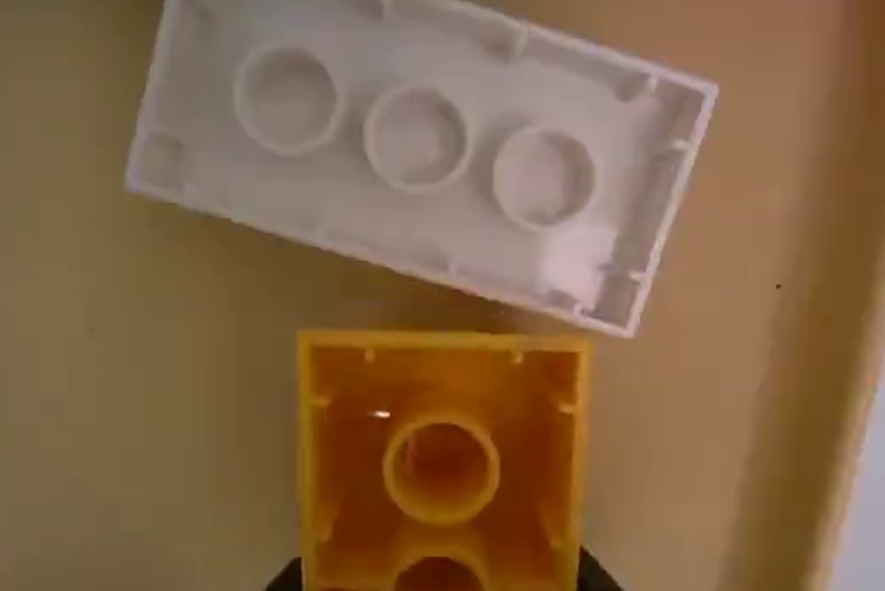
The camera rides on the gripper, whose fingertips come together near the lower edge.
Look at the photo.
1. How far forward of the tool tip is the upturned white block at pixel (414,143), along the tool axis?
1.2 cm
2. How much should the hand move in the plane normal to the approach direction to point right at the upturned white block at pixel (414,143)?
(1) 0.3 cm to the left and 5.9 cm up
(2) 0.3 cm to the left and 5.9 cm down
(1)
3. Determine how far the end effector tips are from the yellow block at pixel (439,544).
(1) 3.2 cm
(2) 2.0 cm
(2)
